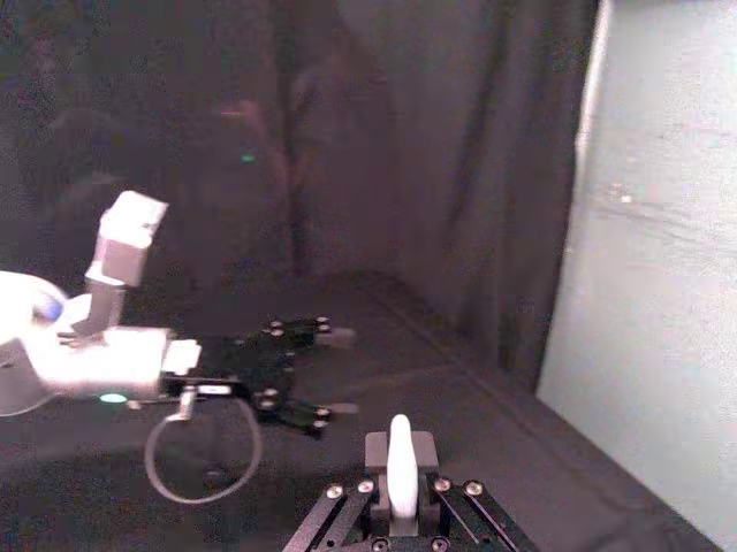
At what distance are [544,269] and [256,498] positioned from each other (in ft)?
2.055

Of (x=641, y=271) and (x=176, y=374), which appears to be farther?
(x=641, y=271)

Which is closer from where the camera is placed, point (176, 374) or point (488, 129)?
point (176, 374)

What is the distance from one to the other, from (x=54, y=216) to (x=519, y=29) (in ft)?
2.544

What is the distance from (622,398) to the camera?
0.766 meters

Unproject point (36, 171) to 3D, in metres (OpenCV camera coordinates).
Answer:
(-0.481, -0.153, 0.652)

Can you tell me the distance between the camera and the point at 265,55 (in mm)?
673

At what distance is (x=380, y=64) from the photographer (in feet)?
2.371

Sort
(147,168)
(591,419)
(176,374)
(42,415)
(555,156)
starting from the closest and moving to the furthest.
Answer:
(176,374), (42,415), (147,168), (555,156), (591,419)

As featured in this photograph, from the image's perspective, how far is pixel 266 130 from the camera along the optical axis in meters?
0.718

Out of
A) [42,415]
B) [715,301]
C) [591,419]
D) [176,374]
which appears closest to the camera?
[176,374]

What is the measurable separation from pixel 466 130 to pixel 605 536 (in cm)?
61.5

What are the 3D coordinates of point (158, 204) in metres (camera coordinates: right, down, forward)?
(-0.128, -0.045, 0.276)

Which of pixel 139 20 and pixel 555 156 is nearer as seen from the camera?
pixel 139 20

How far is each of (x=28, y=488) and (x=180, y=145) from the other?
490mm

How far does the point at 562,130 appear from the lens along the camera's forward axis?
0.742 metres

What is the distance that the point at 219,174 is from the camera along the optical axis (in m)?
0.724

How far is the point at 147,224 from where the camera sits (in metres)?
0.262

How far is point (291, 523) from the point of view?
36.4 centimetres

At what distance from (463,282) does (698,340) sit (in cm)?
38.1

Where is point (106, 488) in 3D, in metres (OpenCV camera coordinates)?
(-0.224, 0.182, 0.386)

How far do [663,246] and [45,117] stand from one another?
0.910 m

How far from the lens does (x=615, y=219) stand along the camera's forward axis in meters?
0.736
